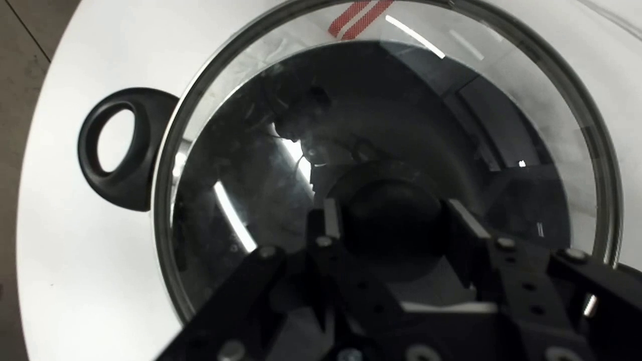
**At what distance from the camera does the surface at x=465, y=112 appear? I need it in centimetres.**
The surface at x=465, y=112 sits about 20.5 centimetres away.

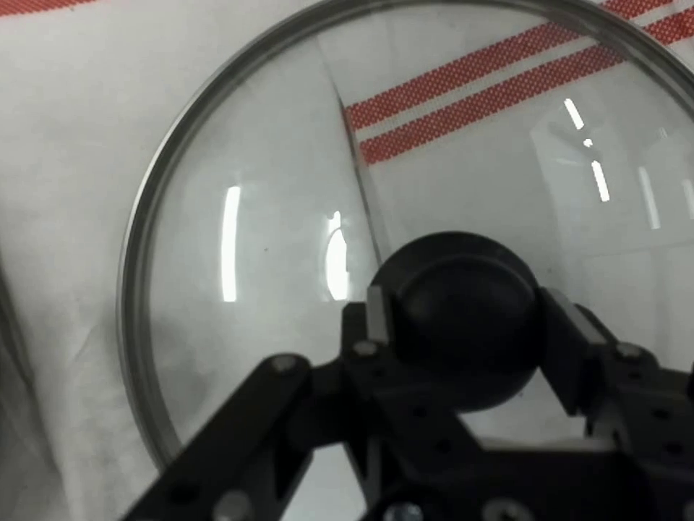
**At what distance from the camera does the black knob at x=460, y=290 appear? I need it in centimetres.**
The black knob at x=460, y=290 sits about 15.2 centimetres away.

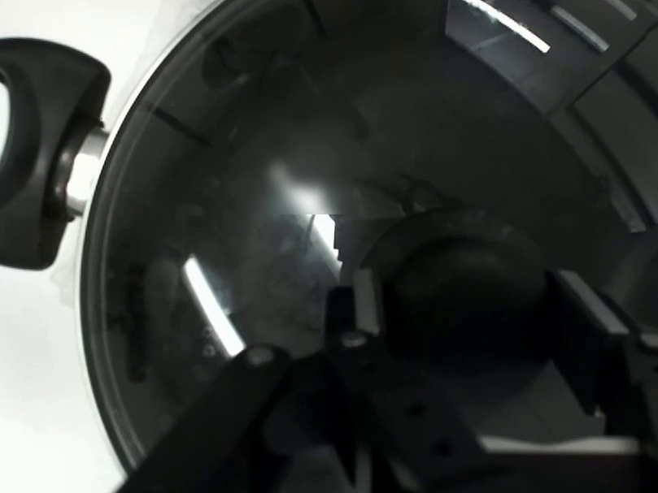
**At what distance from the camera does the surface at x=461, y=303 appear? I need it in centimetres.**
The surface at x=461, y=303 sits about 15.0 centimetres away.

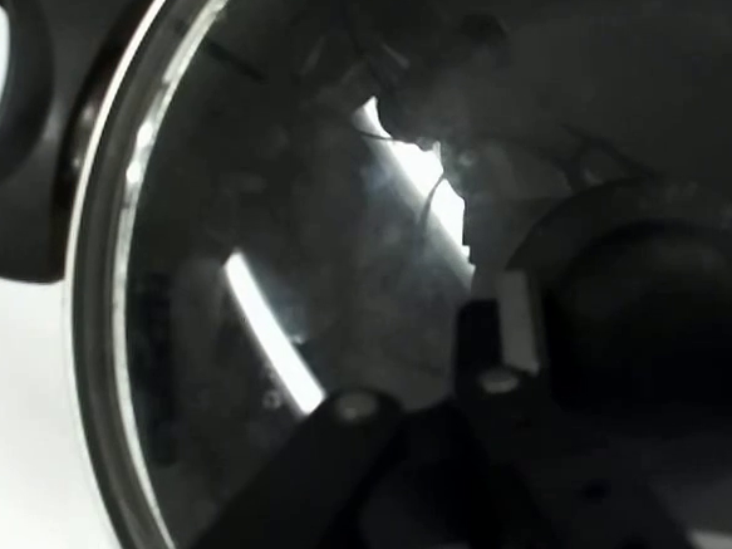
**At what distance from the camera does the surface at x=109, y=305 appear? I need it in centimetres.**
The surface at x=109, y=305 sits about 22.1 centimetres away.

